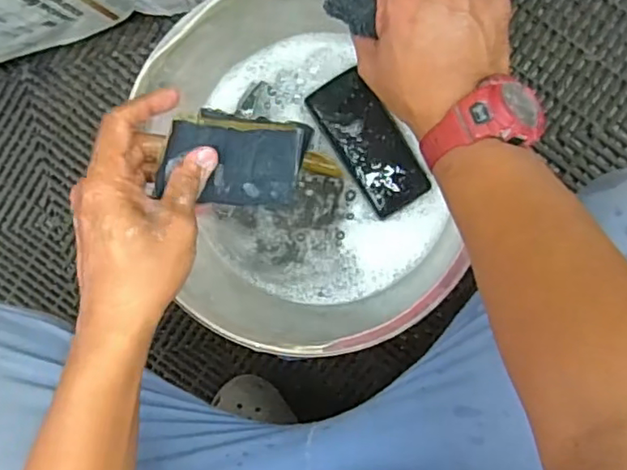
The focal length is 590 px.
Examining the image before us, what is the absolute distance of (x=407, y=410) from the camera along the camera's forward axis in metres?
0.47

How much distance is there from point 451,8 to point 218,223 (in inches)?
12.74

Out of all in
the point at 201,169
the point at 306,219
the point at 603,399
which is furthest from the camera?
the point at 306,219

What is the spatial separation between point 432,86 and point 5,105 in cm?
66.1

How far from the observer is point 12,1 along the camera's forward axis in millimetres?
592

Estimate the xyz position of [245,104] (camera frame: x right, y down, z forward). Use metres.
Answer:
(-0.068, -0.132, 0.607)

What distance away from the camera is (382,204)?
581 mm

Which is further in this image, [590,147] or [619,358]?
[590,147]

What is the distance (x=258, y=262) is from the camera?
0.61 m

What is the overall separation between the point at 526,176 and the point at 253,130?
19.7 cm

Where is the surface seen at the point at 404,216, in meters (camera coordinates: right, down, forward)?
(0.090, -0.018, 0.582)

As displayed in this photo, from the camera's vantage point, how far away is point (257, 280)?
61.4cm

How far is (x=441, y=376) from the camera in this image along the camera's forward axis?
18.69 inches

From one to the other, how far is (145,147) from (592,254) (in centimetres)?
29.5

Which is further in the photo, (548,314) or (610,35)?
(610,35)

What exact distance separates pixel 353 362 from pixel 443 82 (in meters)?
0.49

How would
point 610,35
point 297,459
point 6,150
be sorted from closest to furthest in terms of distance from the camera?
point 297,459, point 610,35, point 6,150

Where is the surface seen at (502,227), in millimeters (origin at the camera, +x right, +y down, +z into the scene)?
(109, -4, 339)

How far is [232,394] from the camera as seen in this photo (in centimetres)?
79.6

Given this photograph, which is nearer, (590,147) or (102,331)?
(102,331)

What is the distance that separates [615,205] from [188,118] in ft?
1.08

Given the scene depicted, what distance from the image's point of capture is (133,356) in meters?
0.38

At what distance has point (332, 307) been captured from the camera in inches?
23.99
